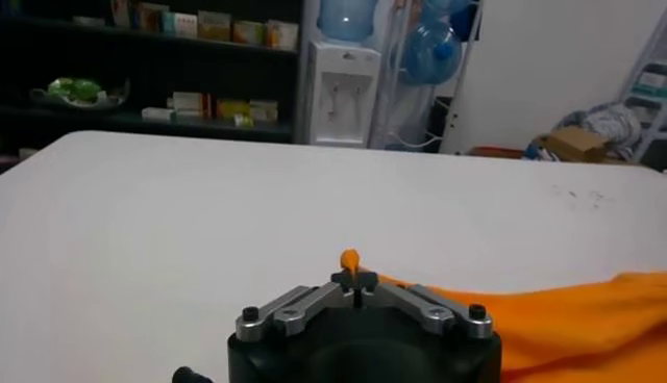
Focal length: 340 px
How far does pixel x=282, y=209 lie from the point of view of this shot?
1.4 ft.
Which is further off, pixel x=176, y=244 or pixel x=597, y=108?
Pixel x=597, y=108.
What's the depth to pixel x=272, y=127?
5.7 ft.
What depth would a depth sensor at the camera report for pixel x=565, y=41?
6.6 ft.
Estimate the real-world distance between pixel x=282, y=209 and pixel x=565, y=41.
7.6 ft.
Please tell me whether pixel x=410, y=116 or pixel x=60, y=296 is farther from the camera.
Pixel x=410, y=116.
